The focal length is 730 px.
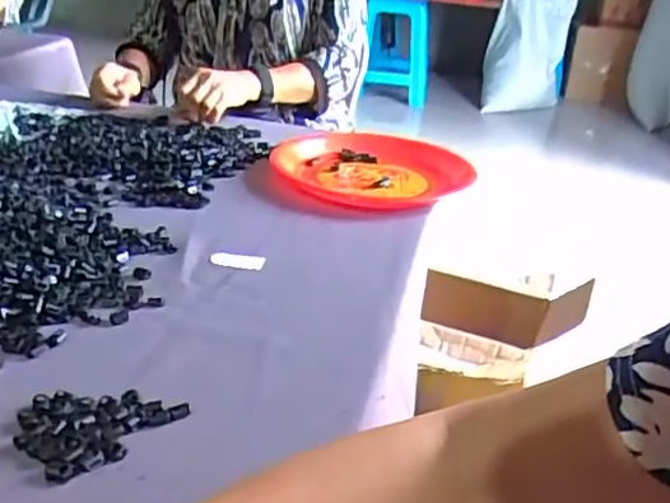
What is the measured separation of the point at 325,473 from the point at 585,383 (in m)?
0.122

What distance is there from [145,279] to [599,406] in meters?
0.469

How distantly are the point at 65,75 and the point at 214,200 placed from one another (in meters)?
0.900

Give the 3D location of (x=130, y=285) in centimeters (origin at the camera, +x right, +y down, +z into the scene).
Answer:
(-18.2, 3.1, 65.4)

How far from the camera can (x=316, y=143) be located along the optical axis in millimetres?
1037

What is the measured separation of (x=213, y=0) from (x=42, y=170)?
542 mm

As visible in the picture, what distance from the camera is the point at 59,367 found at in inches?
20.84

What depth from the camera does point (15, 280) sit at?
0.606m

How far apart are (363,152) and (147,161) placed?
296mm

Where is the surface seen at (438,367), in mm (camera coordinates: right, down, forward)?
(168, 187, 1169)

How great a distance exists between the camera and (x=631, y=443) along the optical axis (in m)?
0.282

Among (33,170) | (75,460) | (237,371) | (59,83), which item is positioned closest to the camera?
(75,460)

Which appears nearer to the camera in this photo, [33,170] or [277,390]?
[277,390]

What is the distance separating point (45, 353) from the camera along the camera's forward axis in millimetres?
550

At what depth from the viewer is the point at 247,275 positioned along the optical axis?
27.50 inches

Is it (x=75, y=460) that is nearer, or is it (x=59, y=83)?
(x=75, y=460)

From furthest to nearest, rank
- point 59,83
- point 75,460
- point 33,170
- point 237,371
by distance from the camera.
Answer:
point 59,83
point 33,170
point 237,371
point 75,460

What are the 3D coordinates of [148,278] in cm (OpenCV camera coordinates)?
(-17.0, 2.5, 67.1)

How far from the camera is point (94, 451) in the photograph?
0.456m

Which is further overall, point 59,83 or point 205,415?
point 59,83

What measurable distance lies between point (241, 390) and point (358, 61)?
0.904 meters

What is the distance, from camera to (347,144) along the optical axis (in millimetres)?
1029

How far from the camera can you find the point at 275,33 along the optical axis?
129.8 centimetres
